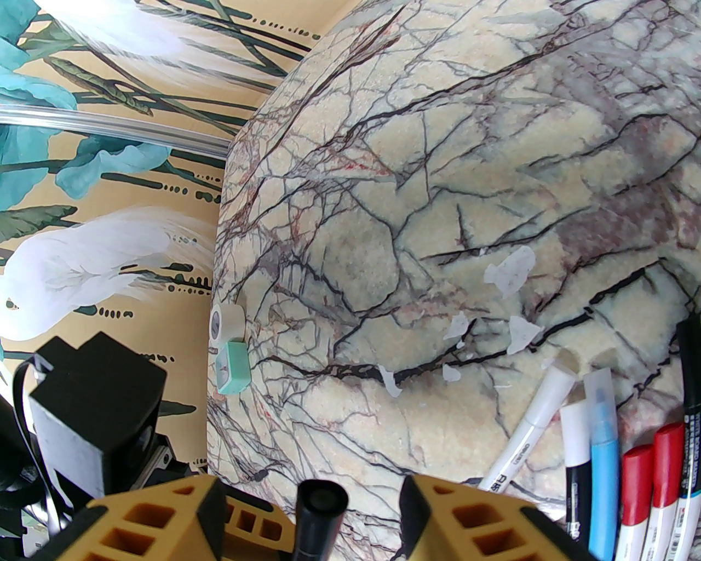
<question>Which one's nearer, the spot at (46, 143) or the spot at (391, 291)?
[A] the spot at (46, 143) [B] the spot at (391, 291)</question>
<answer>B</answer>
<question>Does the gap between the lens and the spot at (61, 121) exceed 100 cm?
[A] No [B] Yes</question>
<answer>A</answer>
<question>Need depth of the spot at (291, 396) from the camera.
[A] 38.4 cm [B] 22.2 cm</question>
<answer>A</answer>
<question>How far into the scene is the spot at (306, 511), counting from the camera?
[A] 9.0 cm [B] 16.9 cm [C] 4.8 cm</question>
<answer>A</answer>
